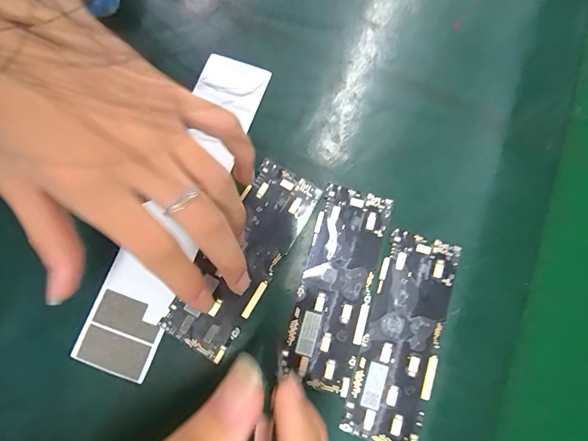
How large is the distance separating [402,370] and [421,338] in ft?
0.07

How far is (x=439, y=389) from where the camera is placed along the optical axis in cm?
21.0

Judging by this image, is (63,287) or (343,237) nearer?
(63,287)

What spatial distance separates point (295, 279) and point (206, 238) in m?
0.07

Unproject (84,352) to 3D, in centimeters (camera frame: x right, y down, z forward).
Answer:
(-12.5, 7.9, 21.5)

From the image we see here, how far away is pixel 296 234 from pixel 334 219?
0.03m

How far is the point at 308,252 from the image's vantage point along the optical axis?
0.752 feet

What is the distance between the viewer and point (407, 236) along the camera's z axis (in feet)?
0.76

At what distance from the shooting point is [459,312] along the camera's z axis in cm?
21.8

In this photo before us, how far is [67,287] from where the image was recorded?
0.601ft

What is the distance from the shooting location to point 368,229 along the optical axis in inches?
9.16

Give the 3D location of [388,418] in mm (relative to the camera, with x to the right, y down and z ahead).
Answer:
(55, 115, 207)

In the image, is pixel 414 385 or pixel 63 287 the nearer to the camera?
pixel 63 287

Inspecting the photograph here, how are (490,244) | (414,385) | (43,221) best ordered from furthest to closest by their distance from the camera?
1. (490,244)
2. (414,385)
3. (43,221)

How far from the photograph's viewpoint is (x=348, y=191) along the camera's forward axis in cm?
23.7

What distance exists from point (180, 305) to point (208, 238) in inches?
2.30

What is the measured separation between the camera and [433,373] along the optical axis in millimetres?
211

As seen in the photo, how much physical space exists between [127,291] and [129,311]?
0.040 ft

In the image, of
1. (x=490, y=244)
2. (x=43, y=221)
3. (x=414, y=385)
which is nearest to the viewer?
(x=43, y=221)

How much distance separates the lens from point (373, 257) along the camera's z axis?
229 mm

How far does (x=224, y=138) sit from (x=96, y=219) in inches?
3.00

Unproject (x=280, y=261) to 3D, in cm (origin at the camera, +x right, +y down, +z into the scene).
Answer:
(-0.8, 2.6, 22.7)

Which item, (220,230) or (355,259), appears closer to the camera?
(220,230)
